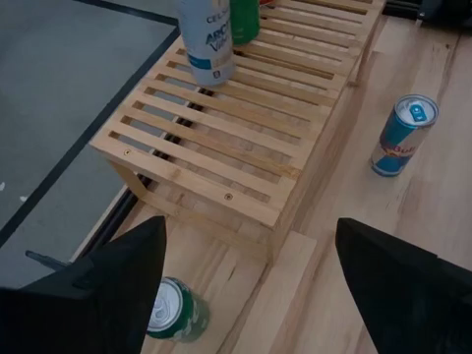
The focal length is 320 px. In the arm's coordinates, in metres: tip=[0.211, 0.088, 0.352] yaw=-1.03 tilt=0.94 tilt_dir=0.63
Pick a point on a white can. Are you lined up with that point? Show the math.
White can: pixel (213, 49)
Spot straight below the gripper: (273, 347)
Offset right in the image ≈ -0.041 m
Offset up in the image ≈ 0.265 m
Image right, in the arm's axes = (cos(yaw), sin(yaw)) = (cos(-1.03), sin(-1.03)) = (0.515, -0.857)
Image up, in the arm's axes = (-sin(yaw), cos(yaw)) = (0.857, 0.515)
Move = offset right × image right + offset up × image up = -0.041 × (0.515, -0.857) + 0.265 × (0.857, 0.515) = (0.206, 0.172) m
Goal = tip + move = (0.211, 0.088) + (0.206, 0.172) = (0.417, 0.260) m
Distance to move = √(0.206² + 0.172²) = 0.268 m
Lined up (within 0.02 m)? 0.268 ≥ 0.02, so no
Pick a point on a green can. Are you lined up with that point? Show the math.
Green can: pixel (249, 29)
Spot straight below the gripper: (273, 347)
Offset right in the image ≈ -0.002 m
Offset up in the image ≈ 0.357 m
Image right, in the arm's axes = (cos(yaw), sin(yaw)) = (cos(-1.03), sin(-1.03)) = (0.515, -0.857)
Image up, in the arm's axes = (-sin(yaw), cos(yaw)) = (0.857, 0.515)
Move = offset right × image right + offset up × image up = -0.002 × (0.515, -0.857) + 0.357 × (0.857, 0.515) = (0.305, 0.186) m
Goal = tip + move = (0.211, 0.088) + (0.305, 0.186) = (0.516, 0.274) m
Distance to move = √(0.305² + 0.186²) = 0.357 m
Lined up (within 0.02 m)? 0.357 ≥ 0.02, so no
